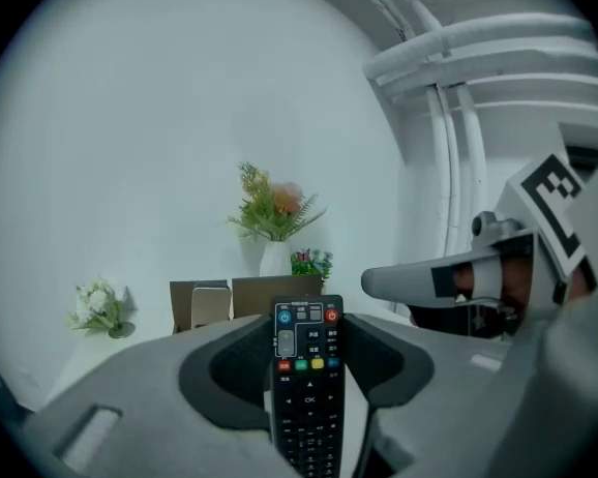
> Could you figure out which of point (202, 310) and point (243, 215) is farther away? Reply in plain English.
It's point (243, 215).
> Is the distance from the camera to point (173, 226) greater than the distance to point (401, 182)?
no
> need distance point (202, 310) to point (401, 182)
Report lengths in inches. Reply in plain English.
48.5 inches
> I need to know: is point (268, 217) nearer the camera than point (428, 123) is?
yes
